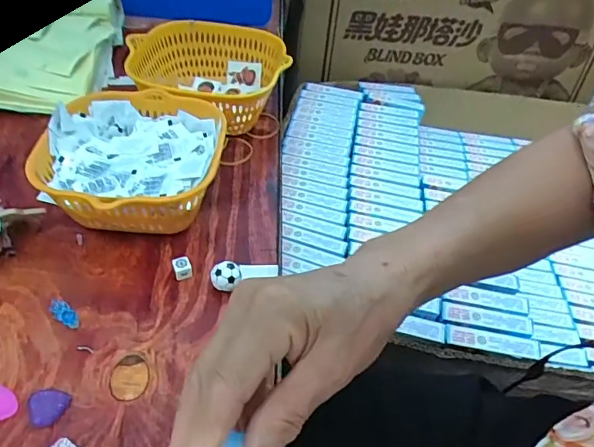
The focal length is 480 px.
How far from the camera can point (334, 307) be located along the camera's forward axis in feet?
0.727

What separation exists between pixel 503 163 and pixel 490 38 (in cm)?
52.5

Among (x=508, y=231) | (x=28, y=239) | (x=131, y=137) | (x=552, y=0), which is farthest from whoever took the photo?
(x=552, y=0)

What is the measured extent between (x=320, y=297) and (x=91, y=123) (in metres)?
0.288

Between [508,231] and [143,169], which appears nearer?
[508,231]

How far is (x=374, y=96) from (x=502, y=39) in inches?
9.03

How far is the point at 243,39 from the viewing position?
52.9 cm

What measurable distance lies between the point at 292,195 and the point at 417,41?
0.360 meters

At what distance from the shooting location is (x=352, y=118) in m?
0.714

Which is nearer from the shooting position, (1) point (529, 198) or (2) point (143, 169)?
(1) point (529, 198)

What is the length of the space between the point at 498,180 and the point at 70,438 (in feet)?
1.013

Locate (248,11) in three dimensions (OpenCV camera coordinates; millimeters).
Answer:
(-91, -395, 902)

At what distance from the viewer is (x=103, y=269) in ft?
1.197

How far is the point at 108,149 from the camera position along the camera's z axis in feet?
1.343

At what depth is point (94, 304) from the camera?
342mm

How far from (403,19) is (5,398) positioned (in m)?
0.691

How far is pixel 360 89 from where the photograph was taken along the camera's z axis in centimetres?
77.4

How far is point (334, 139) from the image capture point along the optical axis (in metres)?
0.674

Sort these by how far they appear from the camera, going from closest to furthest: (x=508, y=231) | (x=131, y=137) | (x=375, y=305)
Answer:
(x=375, y=305), (x=508, y=231), (x=131, y=137)

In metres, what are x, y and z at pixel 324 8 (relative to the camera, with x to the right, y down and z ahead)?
(0.043, -0.341, 0.769)

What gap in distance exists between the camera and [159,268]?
366 millimetres

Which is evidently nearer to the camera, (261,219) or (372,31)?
(261,219)

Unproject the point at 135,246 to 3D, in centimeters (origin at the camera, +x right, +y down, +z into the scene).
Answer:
(-12.8, 1.8, 38.1)
